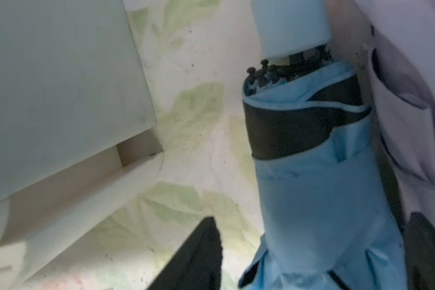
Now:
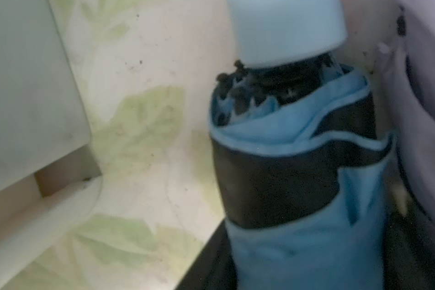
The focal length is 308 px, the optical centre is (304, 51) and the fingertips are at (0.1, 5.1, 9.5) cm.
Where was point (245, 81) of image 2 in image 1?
[267, 73]
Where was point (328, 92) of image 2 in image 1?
[322, 74]
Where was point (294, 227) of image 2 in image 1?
[297, 158]
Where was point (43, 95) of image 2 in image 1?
[127, 89]
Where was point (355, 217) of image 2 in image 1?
[342, 158]
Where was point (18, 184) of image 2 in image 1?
[107, 152]
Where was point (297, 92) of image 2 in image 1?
[300, 74]
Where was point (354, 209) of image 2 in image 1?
[343, 153]
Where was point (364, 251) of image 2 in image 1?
[350, 182]
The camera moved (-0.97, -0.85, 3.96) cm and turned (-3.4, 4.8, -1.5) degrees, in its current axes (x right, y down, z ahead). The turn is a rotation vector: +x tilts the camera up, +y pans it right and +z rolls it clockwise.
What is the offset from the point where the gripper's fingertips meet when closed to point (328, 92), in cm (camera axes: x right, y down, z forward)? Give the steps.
Match in image 1: (322, 74)
Lens distortion: small
Corrected for the turn = (322, 74) rotated by (3.4, -4.8, 1.5) degrees = (296, 56)
Disparity in y = 56 - 92 = -36 px
Pixels from centre = 56 - 51 = 5 px
Depth = (focal length * move down - pixels from centre * move ahead) / disparity = (308 * (-0.85) - 5 * 3.96) / (-36) = (-261.8 - 19.8) / (-36) = -281.6 / (-36) = 7.8 cm
Right of the camera = (x - centre x) * depth / focal length = (328 - 304) * 7.8 / 308 = 0.6 cm
Down from the camera = (y - centre y) * depth / focal length = (92 - 51) * 7.8 / 308 = 1.0 cm
From the fingertips = (right, down, depth) - fingertips = (0.6, 1.0, 7.8) - (0.1, 5.1, 9.5) = (0.5, -4.1, -1.7) cm
If I closed now, would that point be between the fingertips? no
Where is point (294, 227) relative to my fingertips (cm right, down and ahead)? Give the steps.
Match in image 1: (297, 158)
Lens distortion: small
Corrected for the turn = (297, 158) rotated by (3.4, -4.8, 1.5) degrees = (269, 138)
Disparity in y = 138 - 227 = -89 px
Pixels from centre = 138 - 51 = 87 px
Depth = (focal length * move down - pixels from centre * move ahead) / disparity = (308 * (-0.85) - 87 * 3.96) / (-89) = (-261.8 - 344.52) / (-89) = -606.32 / (-89) = 6.8 cm
Right of the camera ≈ -0.2 cm
Down from the camera ≈ 3.6 cm
From the fingertips = (right, down, depth) - fingertips = (-0.2, 3.6, 6.8) - (0.1, 5.1, 9.5) = (-0.3, -1.5, -2.7) cm
If I closed now, would that point be between the fingertips? no
